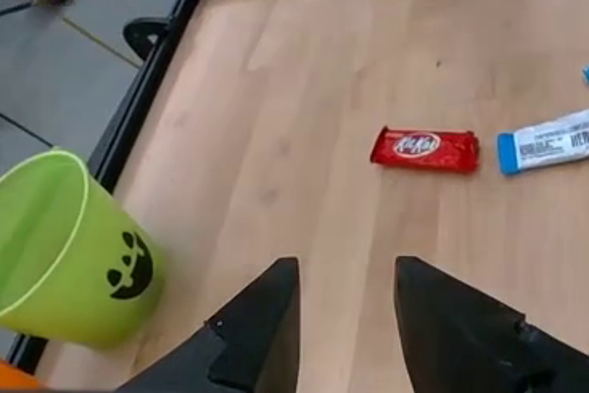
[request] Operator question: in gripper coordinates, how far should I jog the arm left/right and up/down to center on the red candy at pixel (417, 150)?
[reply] right: 80 mm, down: 47 mm
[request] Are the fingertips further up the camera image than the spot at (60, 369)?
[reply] yes
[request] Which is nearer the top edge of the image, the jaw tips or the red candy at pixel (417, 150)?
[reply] the red candy at pixel (417, 150)
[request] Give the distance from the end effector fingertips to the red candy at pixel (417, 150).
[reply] approx. 306 mm
